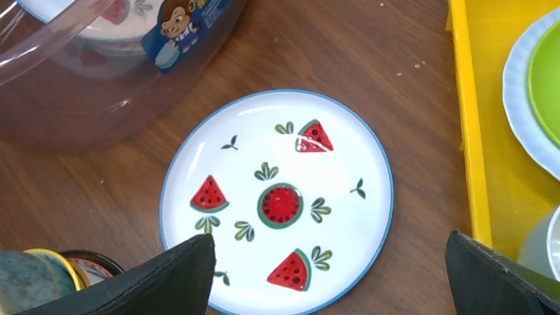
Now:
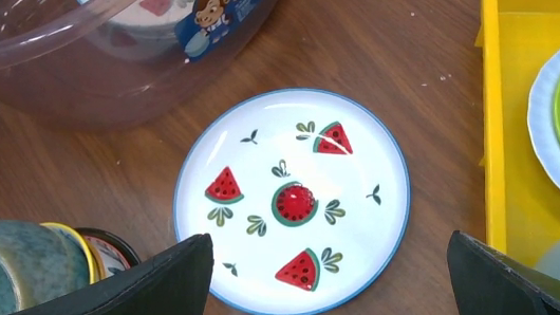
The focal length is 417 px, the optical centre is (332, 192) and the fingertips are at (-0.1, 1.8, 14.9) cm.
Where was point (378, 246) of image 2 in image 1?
[367, 240]
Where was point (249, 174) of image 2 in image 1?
[233, 181]
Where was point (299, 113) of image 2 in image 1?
[277, 115]
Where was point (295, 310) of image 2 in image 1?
[290, 311]
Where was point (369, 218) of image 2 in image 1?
[355, 213]
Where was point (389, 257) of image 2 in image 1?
[378, 250]
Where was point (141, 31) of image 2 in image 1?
[109, 48]
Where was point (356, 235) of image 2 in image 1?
[344, 231]
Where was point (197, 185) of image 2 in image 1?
[181, 197]
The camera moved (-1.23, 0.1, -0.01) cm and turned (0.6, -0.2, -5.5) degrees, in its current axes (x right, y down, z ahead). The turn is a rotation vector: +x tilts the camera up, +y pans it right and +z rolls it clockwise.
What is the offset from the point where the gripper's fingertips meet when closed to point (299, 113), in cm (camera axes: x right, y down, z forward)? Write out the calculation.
Same point in image 1: (277, 115)
Lens distortion: small
With the camera's turn undone = (277, 115) rotated by (-0.6, 0.2, 5.5) degrees = (286, 115)
Shift in x = 286 − 299 = -13 px
Pixels from centre = 286 − 332 = -46 px
Depth = (focal length × move right − pixels from centre × move ahead) / shift = (417 × (-1.23) − (-46) × (-0.01)) / (-13) = (-512.91 − 0.46) / (-13) = -513.37 / (-13) = 39.5 cm
Right of the camera = (x − centre x) × depth / focal length = (299 − 332) × 39.5 / 417 = -3.1 cm
Down from the camera = (y − centre y) × depth / focal length = (113 − 192) × 39.5 / 417 = -7.5 cm
From the fingertips = (right, down, depth) − fingertips = (-3.1, -7.5, 39.5) − (-0.1, 1.8, 14.9) = (-3.0, -9.3, 24.6) cm
Would the fingertips close on that exact spot? no
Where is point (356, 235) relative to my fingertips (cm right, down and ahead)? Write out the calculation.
Same point in image 1: (344, 231)
Lens distortion: small
With the camera's turn undone = (344, 231) rotated by (-0.6, 0.2, 5.5) degrees = (341, 236)
Shift in x = 341 − 356 = -15 px
Pixels from centre = 341 − 332 = 9 px
Depth = (focal length × move right − pixels from centre × move ahead) / shift = (417 × (-1.23) − 9 × (-0.01)) / (-15) = (-512.91 − (-0.09)) / (-15) = -512.82 / (-15) = 34.2 cm
Right of the camera = (x − centre x) × depth / focal length = (356 − 332) × 34.2 / 417 = 2.0 cm
Down from the camera = (y − centre y) × depth / focal length = (235 − 192) × 34.2 / 417 = 3.5 cm
From the fingertips = (right, down, depth) − fingertips = (2.0, 3.5, 34.2) − (-0.1, 1.8, 14.9) = (2.1, 1.7, 19.3) cm
Would the fingertips close on that exact spot? no
